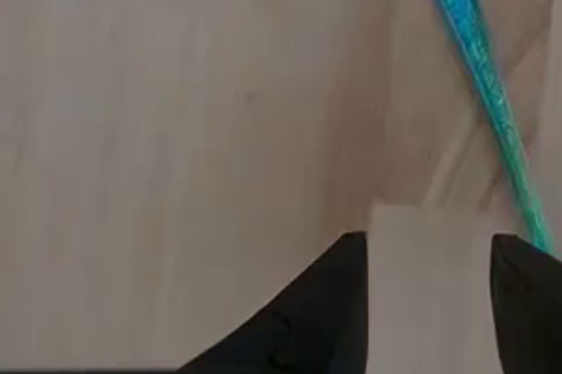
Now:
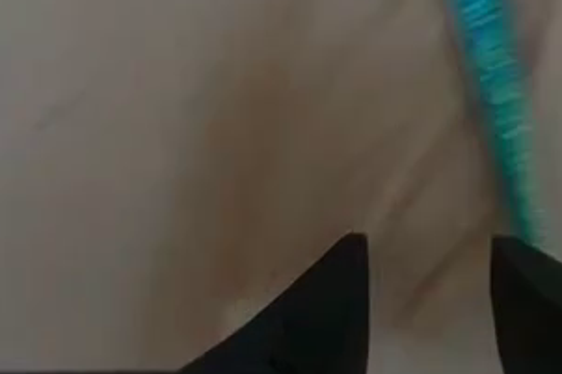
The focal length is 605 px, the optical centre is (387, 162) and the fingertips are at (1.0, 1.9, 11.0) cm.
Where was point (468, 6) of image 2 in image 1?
[459, 23]
